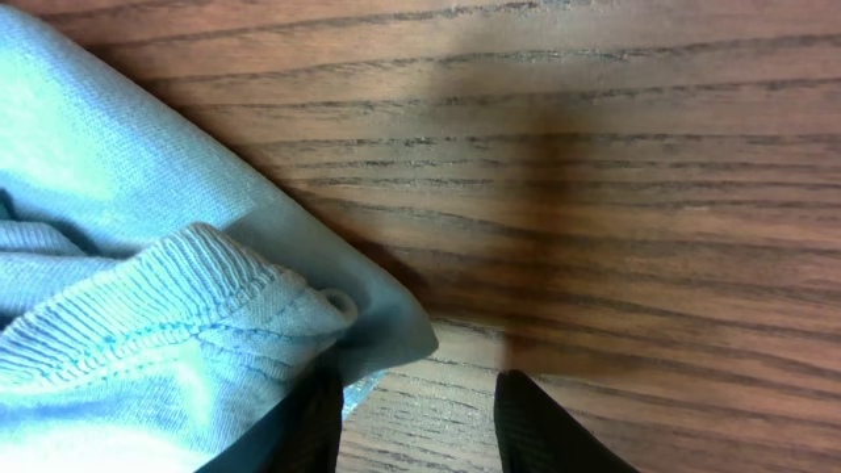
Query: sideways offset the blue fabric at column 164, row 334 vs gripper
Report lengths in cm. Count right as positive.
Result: -5.3
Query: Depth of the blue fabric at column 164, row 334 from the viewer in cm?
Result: 8.9
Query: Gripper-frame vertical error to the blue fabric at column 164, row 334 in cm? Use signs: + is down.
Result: -1.5
